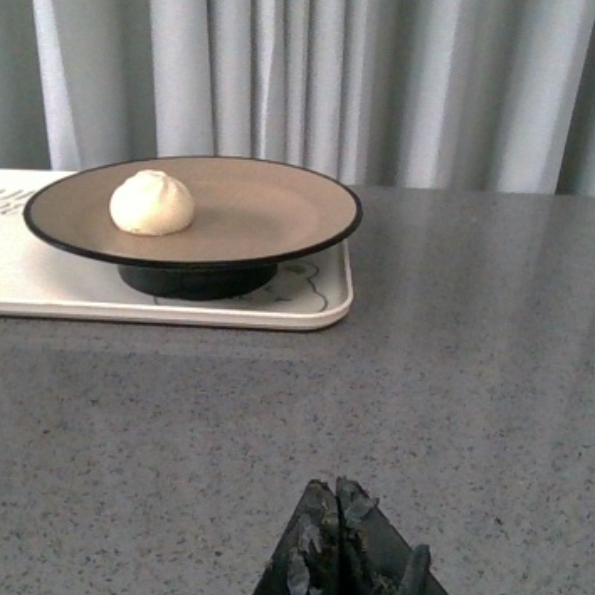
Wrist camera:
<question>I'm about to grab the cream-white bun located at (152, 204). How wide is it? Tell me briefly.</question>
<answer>The physical width of the cream-white bun located at (152, 204) comes out to 0.059 m.</answer>
